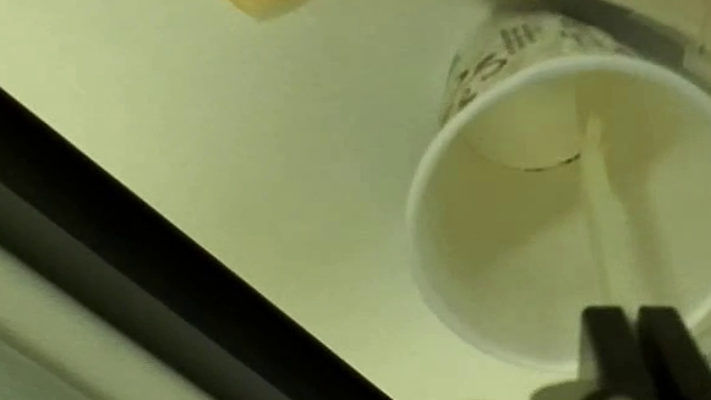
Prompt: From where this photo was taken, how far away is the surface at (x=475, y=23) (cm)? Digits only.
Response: 31.2

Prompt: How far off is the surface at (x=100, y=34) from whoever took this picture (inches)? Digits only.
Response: 12.7

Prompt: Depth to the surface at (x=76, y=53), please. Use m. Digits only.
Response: 0.326

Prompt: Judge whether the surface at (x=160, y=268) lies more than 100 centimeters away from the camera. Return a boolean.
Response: false

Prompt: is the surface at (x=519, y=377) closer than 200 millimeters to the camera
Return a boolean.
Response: false

